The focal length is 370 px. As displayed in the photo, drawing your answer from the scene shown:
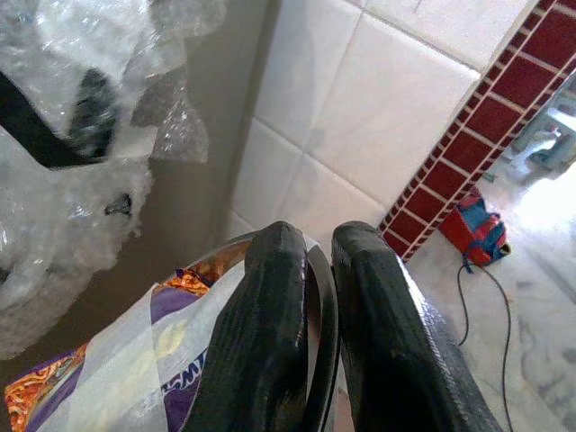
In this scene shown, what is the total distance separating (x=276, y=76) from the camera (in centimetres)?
57.1

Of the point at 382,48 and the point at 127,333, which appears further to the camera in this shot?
the point at 382,48

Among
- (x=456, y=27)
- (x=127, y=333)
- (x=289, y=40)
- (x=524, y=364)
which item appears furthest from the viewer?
(x=524, y=364)

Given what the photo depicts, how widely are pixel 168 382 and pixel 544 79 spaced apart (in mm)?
470

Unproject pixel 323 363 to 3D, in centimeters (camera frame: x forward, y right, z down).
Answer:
(7.5, 0.7, 3.1)

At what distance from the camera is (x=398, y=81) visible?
0.484 m

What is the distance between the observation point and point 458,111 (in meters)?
0.458

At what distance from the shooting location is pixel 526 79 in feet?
1.328

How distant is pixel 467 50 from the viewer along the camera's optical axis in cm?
42.7

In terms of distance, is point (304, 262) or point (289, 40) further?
point (289, 40)

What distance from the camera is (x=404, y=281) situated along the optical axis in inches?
2.65

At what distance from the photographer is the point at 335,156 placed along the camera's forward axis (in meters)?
0.584

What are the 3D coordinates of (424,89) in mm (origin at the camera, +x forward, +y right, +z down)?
(470, 176, -161)

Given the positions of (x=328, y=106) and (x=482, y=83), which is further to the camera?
(x=328, y=106)

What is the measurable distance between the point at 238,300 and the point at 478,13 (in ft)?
1.547

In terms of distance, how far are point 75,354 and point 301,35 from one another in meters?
0.498

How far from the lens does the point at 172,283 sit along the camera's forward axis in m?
0.169

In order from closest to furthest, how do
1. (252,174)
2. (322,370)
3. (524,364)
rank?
(322,370), (252,174), (524,364)

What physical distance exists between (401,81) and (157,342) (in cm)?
45.9

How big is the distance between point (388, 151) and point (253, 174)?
0.262 m

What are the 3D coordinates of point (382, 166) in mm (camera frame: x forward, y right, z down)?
(547, 141, -71)

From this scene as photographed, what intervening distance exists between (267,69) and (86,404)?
1.752 ft

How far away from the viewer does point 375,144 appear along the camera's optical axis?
539 mm
